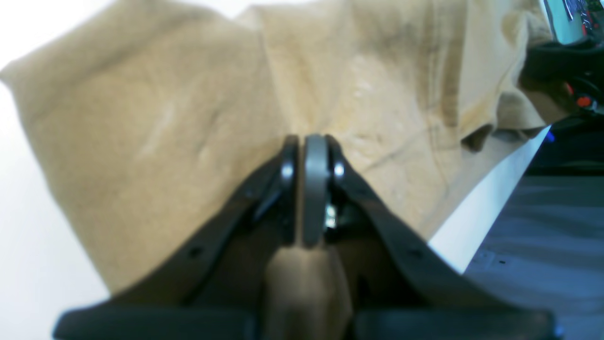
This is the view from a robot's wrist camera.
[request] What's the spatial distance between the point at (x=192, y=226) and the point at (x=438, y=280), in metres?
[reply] 0.088 m.
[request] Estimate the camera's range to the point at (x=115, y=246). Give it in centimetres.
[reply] 9.1 cm.
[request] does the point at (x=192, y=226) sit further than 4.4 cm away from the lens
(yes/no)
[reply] Yes.
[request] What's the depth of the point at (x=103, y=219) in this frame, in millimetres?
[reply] 89 mm.
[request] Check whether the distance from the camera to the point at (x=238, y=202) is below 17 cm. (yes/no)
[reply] Yes.
